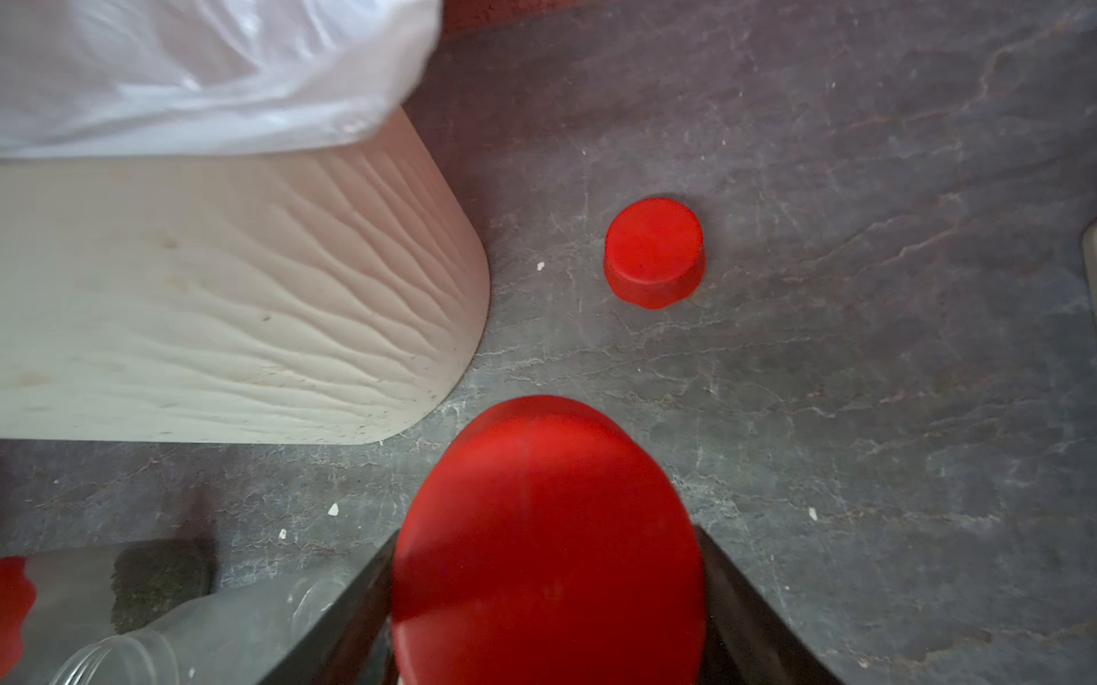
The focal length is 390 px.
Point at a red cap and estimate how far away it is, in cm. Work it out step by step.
Location: (653, 238)
Edges: (604, 259), (703, 247)
Apparent span = √((703 - 604)² + (259 - 247)²) = 100 px
True span ≈ 6.3 cm
Depth = focal length · true span / apparent span = 390 · 6.3 / 100 = 24.6 cm
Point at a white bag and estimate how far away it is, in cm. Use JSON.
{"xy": [123, 77], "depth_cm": 8.0}
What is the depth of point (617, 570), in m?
0.077
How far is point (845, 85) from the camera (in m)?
0.285
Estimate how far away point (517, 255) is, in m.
0.322
